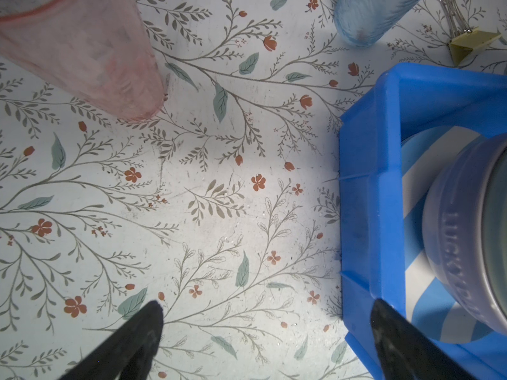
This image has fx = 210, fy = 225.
**Question:** Which way in the image, up or down, should the robot move the pink tumbler at (x=85, y=55) to put it at the lavender bowl at (x=450, y=237)?
**Answer:** down

**Question:** quick one: does the pink tumbler at (x=85, y=55) move right or left to get to the lavender bowl at (x=450, y=237)?
**Answer:** right

**Question:** Is 37 mm of forward travel too little to carry the fingertips to the point where they line up with the pink tumbler at (x=85, y=55)? Reply YES or NO.
**Answer:** YES

